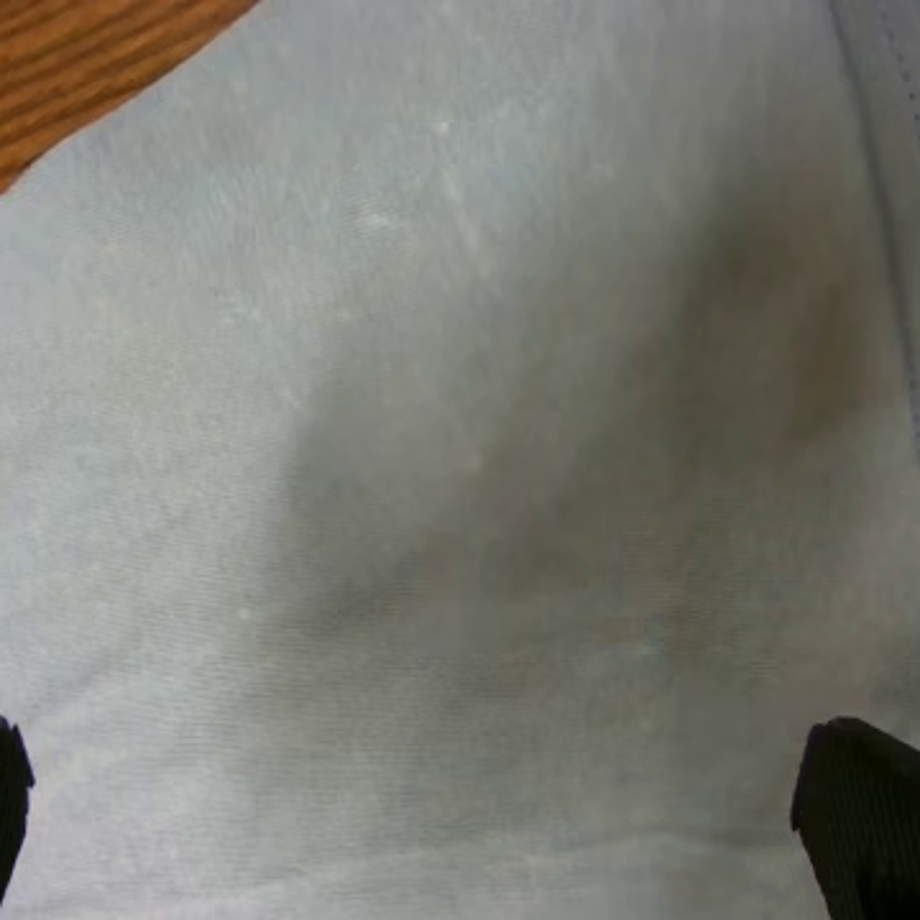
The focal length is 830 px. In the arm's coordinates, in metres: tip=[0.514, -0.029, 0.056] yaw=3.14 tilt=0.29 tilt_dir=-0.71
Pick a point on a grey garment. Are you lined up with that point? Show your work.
Grey garment: at (456, 445)
Where the gripper would land: (484, 574)
Error right in the picture ~ -0.006 m
Error up in the picture ~ 0.023 m
Picture right, in the arm's axes = (cos(yaw), sin(yaw)) = (cos(3.14), sin(3.14)) = (-1.000, 0.002)
Picture up, in the arm's axes = (-sin(yaw), cos(yaw)) = (-0.002, -1.000)
Move = error right * picture right + error up * picture up = -0.006 * (-1.000, 0.002) + 0.023 * (-0.002, -1.000) = (0.006, -0.023) m
New position = tip + move = (0.514, -0.029) + (0.006, -0.023) = (0.520, -0.052) m
Length of the move = sqrt(0.006**2 + (-0.023)**2) = 0.024 m
Lined up (within 0.02 m)? 0.024 >= 0.02, so no
